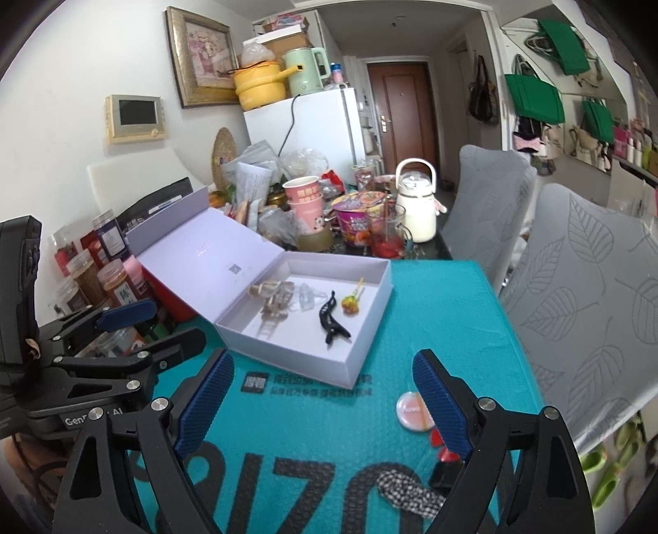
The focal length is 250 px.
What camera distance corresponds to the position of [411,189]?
50.8 centimetres

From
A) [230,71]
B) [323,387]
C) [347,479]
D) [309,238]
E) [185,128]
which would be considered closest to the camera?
[347,479]

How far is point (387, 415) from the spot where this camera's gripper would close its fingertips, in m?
0.20

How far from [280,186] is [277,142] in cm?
45.3

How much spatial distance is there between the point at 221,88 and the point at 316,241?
854mm

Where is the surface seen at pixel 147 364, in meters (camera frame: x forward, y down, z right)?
(0.103, 0.044, -0.092)

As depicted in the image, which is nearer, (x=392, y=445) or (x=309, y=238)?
(x=392, y=445)

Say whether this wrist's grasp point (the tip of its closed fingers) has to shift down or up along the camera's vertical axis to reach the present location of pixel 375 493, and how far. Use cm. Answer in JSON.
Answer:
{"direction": "down", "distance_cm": 18.2}

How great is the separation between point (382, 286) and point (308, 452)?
26.2cm

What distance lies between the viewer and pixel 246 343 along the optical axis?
1.162 feet

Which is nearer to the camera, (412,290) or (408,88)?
(412,290)

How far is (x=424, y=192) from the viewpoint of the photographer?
50.9cm

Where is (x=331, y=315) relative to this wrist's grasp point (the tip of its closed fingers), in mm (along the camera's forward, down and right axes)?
(266, 19, 11)

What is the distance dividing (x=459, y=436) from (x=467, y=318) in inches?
13.29

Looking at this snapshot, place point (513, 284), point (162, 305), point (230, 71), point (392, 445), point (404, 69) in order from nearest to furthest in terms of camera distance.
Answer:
point (392, 445) → point (513, 284) → point (162, 305) → point (230, 71) → point (404, 69)

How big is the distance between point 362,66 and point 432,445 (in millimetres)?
4056

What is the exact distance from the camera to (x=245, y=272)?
452mm

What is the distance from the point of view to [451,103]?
2365 mm

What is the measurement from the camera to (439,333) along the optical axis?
13.56 inches

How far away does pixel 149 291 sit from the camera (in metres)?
0.45

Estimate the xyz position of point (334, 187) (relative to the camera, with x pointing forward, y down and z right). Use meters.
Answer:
(0.814, -0.311, 0.034)

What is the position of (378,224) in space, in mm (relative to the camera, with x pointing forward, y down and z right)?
(488, -110, 108)

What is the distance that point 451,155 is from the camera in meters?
2.93

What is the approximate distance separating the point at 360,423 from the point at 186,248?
0.42 m

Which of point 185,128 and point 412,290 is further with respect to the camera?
point 185,128

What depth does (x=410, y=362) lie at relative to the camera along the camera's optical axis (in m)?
0.32

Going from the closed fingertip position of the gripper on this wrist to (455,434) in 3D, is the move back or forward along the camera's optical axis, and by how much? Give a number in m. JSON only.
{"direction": "back", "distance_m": 0.064}
